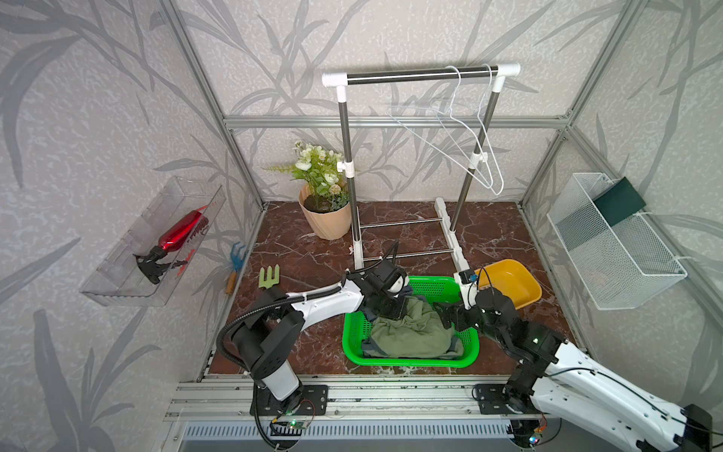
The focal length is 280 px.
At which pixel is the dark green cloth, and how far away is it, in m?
(612, 204), 0.748 m
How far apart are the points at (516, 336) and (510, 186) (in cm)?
81.2
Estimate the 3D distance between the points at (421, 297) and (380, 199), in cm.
54.2
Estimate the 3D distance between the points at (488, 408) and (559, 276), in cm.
58.3
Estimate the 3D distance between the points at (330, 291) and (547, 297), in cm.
78.6
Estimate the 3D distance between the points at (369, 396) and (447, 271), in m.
0.480
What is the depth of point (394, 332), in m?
0.777
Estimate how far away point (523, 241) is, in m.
1.101
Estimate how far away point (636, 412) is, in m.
0.438
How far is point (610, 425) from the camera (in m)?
0.515
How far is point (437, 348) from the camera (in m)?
0.758
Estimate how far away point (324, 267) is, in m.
1.028
